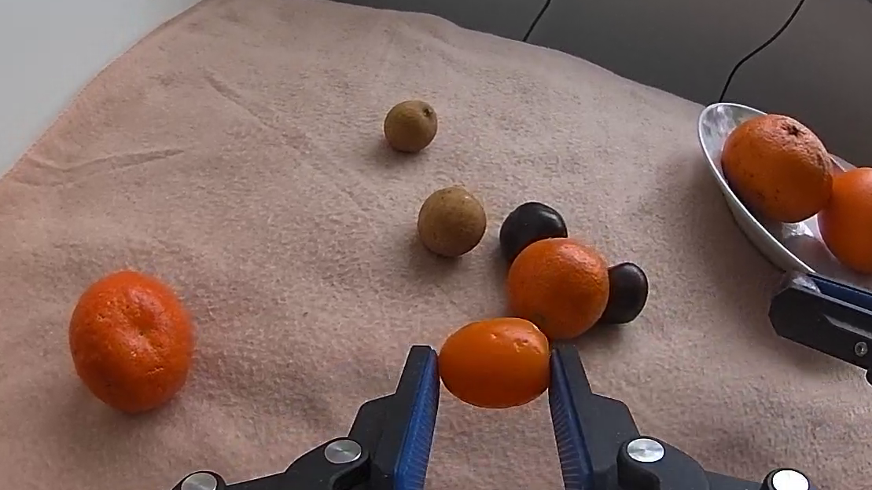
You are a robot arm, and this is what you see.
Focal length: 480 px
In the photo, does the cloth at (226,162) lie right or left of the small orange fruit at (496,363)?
left
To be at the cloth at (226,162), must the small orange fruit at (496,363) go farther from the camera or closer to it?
farther
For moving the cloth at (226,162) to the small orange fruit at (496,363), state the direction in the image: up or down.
down
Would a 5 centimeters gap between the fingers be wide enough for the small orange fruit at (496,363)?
yes
